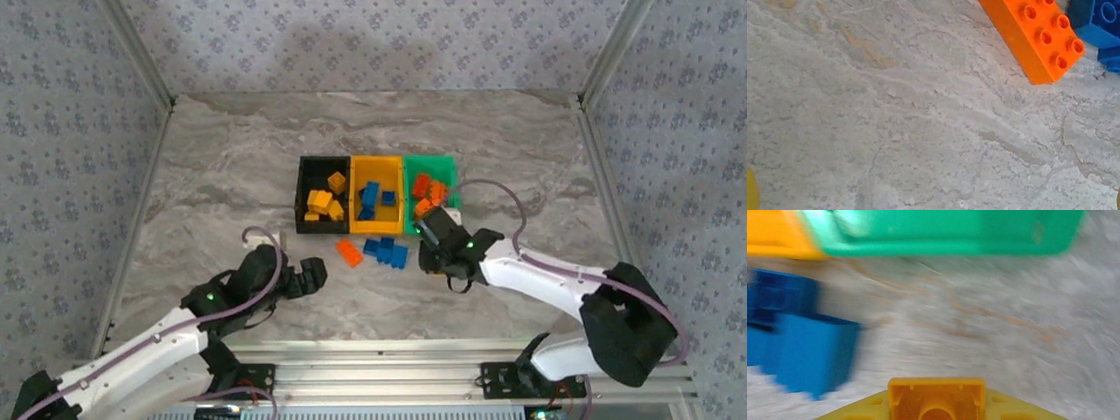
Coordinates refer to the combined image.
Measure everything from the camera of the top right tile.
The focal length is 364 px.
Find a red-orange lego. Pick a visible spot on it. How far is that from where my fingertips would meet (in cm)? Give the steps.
Where the fingertips would meet: at (937, 188), depth ≈ 9.3 cm
Red-orange lego: at (1031, 21), depth ≈ 19.1 cm
Forward = object depth − fingertip depth = 19.1 − 9.3 = 9.8 cm
Right of the fingertips ≈ 5.1 cm
Down from the fingertips ≈ -5.1 cm
Straight-line distance = √(forward² + right² + down²) = √(9.8² + 5.1² + (-5.1)²) = 12.2 cm
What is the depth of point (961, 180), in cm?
18.4
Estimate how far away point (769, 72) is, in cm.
15.5
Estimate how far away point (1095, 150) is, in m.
0.225
